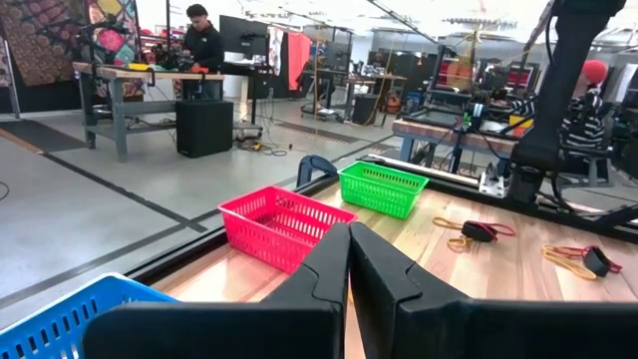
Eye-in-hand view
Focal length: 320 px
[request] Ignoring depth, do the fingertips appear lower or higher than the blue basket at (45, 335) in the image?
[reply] higher
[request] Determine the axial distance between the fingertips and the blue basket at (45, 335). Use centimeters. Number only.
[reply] 7.7
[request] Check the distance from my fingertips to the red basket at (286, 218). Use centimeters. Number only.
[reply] 38.0
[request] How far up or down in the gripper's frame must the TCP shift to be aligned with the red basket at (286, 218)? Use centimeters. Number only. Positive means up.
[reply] -16.1
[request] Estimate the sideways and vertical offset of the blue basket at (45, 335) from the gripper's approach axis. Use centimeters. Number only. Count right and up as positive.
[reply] -20.4, -12.3
